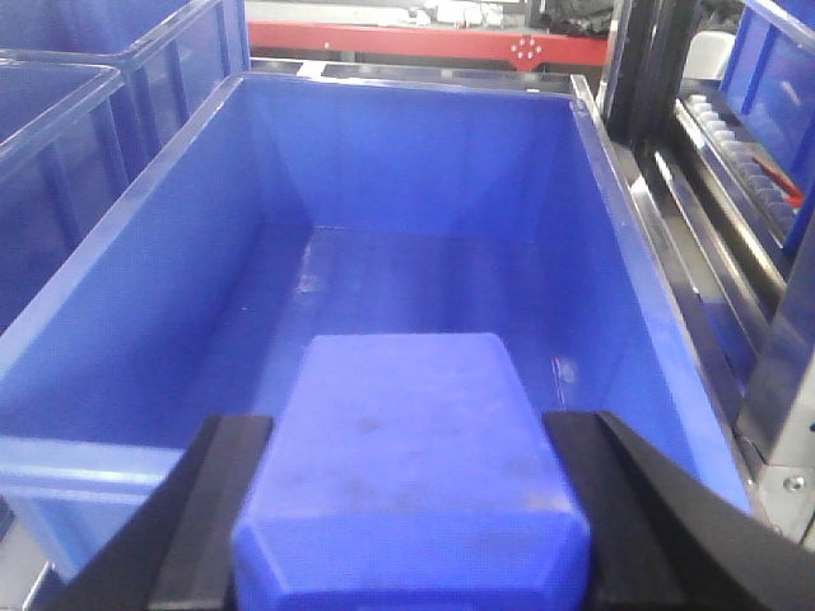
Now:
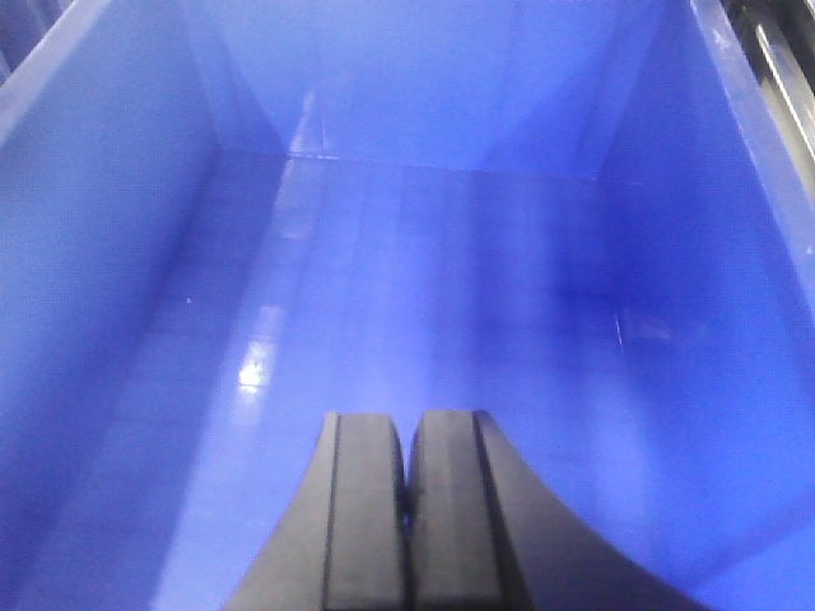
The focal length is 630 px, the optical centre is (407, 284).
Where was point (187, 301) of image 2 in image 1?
[244, 309]
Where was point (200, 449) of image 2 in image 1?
[255, 395]
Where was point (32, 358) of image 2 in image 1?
[165, 307]
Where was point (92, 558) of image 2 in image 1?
[184, 452]
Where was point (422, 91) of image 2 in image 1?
[408, 179]
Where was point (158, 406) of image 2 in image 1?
[225, 371]
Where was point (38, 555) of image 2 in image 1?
[151, 443]
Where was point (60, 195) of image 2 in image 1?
[187, 216]
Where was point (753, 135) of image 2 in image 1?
[599, 181]
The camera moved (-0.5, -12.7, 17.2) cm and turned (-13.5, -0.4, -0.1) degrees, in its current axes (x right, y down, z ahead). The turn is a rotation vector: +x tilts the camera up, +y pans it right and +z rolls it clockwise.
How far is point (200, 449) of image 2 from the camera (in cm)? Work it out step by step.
In image 1: (255, 395)
Lens distortion: small
Without the rotation = (255, 395) rotated by (13.5, 0.4, 0.1) degrees = (262, 245)
Parallax in y = 245 - 449 = -204 px
Pixels from centre = 245 - 284 = -39 px
Depth = (focal length * move down - pixels from centre * move ahead) / parallax = (630 * (-12.7) - (-39) * 17.2) / (-204) = (-8001 - (-670.8)) / (-204) = -7330.2 / (-204) = 35.9 cm
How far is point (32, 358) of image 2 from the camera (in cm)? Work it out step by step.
In image 1: (165, 307)
Lens distortion: small
Without the rotation = (165, 307) rotated by (13.5, 0.4, 0.1) degrees = (165, 157)
Parallax in y = 157 - 358 = -201 px
Pixels from centre = 157 - 284 = -127 px
Depth = (focal length * move down - pixels from centre * move ahead) / parallax = (630 * (-12.7) - (-127) * 17.2) / (-201) = (-8001 - (-2184.4)) / (-201) = -5816.6 / (-201) = 28.9 cm
